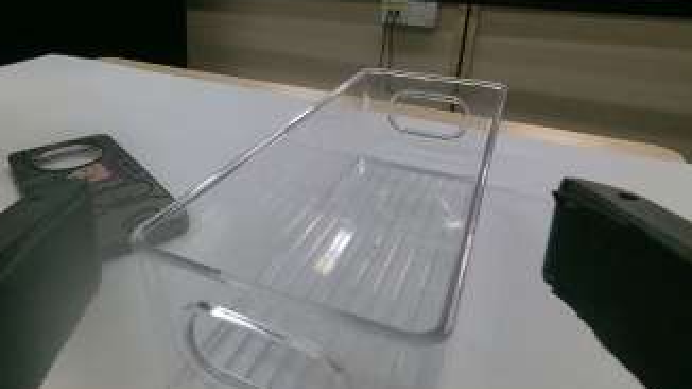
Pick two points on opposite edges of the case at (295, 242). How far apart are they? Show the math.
True size: about 10.1 cm
Edge pixels: (142, 224), (466, 264)
Apparent size = sqrt((466 - 142)^2 + (264 - 224)^2) = 326 px
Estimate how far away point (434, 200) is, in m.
0.310
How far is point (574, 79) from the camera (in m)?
1.308
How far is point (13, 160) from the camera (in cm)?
34.6
